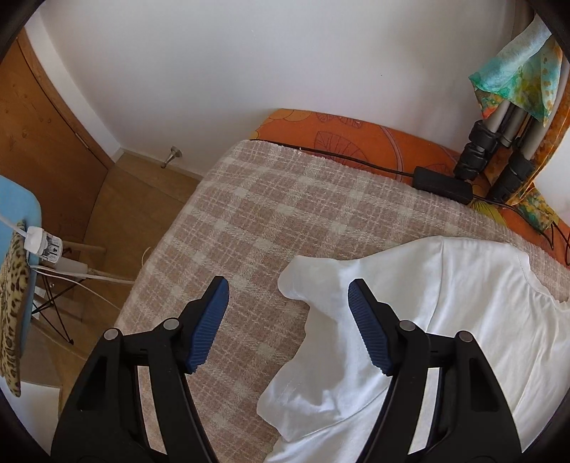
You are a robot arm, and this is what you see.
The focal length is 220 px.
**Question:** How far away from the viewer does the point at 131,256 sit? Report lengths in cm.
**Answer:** 66.0 centimetres

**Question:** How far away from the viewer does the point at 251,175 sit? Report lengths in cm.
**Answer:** 21.0 centimetres

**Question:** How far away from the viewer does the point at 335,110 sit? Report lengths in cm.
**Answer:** 25.5 centimetres

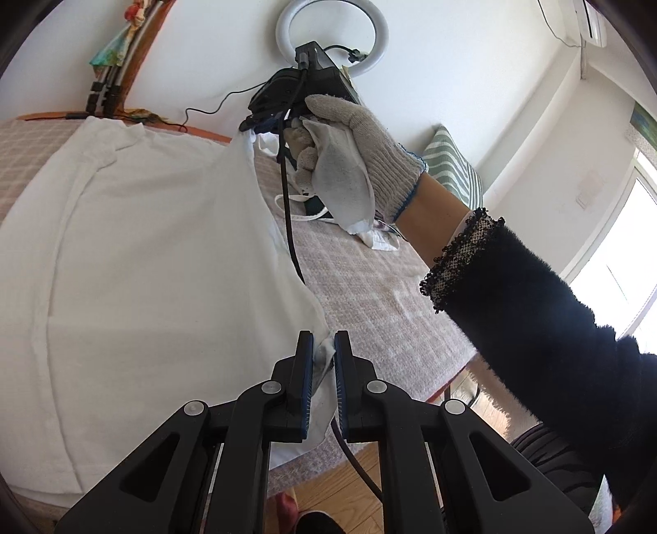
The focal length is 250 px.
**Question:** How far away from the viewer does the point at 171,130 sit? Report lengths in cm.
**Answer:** 38.8 centimetres

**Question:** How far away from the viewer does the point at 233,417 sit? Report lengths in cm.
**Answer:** 6.1 centimetres

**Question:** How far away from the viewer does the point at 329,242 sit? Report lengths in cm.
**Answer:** 37.3 centimetres

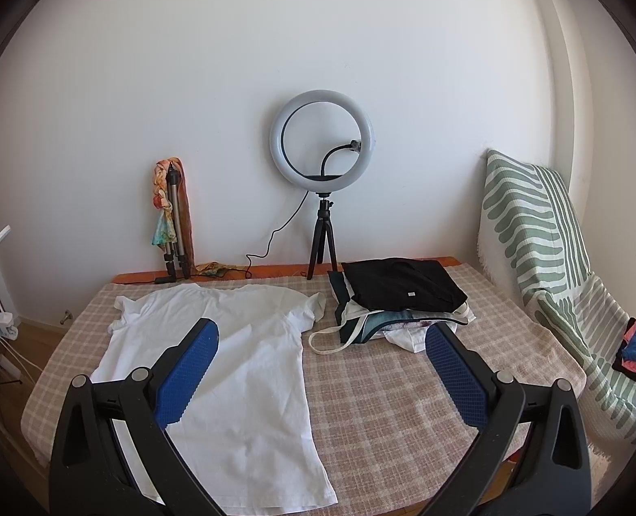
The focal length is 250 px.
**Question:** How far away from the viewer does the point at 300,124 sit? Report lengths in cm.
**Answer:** 57.0 centimetres

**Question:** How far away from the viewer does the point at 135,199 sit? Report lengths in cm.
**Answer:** 57.3 centimetres

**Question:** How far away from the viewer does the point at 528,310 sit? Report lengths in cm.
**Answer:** 51.5 centimetres

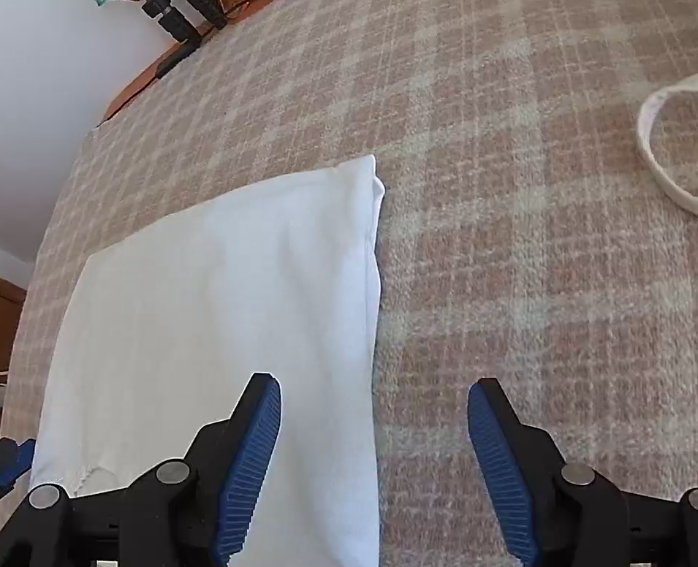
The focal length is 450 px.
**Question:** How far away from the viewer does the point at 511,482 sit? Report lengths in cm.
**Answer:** 7.9 centimetres

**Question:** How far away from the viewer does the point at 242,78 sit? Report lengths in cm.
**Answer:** 30.2 centimetres

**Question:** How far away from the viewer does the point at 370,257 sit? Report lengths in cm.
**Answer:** 16.2 centimetres

